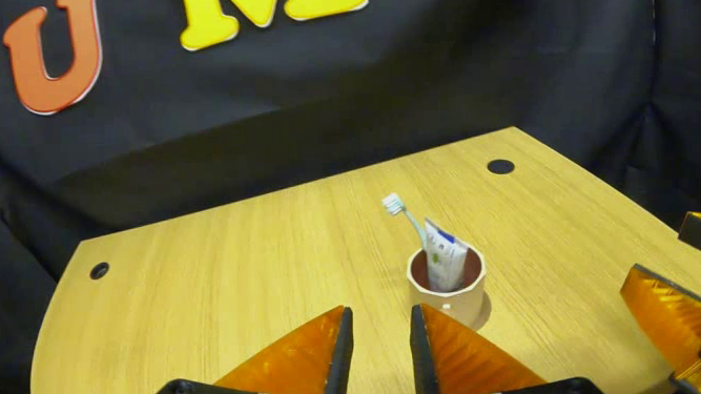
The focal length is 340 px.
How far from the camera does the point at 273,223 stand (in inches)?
23.05

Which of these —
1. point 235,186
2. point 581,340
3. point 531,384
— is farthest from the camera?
point 235,186

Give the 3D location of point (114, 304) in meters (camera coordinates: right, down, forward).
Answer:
(-0.425, 0.221, 0.460)

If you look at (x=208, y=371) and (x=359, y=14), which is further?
(x=359, y=14)

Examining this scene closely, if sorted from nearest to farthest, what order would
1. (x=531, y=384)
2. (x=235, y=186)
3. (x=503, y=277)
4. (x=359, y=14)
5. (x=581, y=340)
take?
(x=531, y=384) → (x=581, y=340) → (x=503, y=277) → (x=359, y=14) → (x=235, y=186)

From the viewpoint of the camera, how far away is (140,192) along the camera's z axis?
610mm

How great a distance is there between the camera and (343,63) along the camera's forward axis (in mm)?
555

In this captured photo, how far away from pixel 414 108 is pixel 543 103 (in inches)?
12.71

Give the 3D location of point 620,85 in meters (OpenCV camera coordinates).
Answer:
(0.719, -0.333, 0.638)

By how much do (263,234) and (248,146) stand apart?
0.19 m

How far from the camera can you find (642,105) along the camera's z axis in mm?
667

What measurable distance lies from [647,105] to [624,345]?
0.83 metres

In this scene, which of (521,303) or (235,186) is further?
(235,186)

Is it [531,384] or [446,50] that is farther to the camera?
[446,50]

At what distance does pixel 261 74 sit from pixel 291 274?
393 mm

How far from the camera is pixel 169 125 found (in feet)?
1.81

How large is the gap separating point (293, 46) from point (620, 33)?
808 millimetres

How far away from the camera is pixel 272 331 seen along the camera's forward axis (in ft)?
1.27

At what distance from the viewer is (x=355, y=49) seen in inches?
21.40

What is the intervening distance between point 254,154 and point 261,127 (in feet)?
0.21

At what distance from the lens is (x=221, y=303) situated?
447mm

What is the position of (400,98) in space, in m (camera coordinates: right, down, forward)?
(0.094, -0.214, 0.611)

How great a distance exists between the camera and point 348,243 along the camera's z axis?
50.5 cm
